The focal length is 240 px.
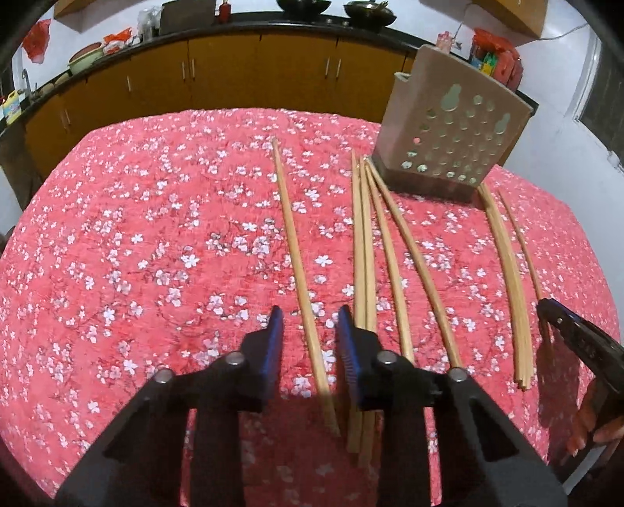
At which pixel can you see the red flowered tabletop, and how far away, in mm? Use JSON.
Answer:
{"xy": [137, 254], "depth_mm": 143}

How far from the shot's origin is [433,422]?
4.09 inches

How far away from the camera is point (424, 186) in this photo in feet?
0.708

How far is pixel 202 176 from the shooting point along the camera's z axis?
19.7 cm

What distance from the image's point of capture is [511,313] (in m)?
0.153

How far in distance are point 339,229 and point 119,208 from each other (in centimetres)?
19.7

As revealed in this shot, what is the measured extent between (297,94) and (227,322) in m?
1.301

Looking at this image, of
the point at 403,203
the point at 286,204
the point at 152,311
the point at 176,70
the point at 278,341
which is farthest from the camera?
the point at 176,70

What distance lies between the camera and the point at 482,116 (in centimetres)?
14.0

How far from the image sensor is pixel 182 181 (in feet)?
0.627

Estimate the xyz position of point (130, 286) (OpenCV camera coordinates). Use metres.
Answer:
(-0.122, 0.021, 0.128)

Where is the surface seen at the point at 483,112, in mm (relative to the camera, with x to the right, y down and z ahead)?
(146, -120, 136)

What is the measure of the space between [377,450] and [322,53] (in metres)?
1.349

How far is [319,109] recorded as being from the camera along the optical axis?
1.161 m

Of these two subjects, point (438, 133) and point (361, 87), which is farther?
point (361, 87)

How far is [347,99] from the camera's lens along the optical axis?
1.111 metres

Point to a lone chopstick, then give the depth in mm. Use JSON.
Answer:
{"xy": [291, 234], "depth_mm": 170}

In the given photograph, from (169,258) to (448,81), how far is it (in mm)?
239

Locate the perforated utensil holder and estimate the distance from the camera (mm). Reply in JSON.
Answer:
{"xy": [452, 129], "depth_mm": 158}

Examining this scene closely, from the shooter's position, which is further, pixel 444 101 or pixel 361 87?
pixel 361 87
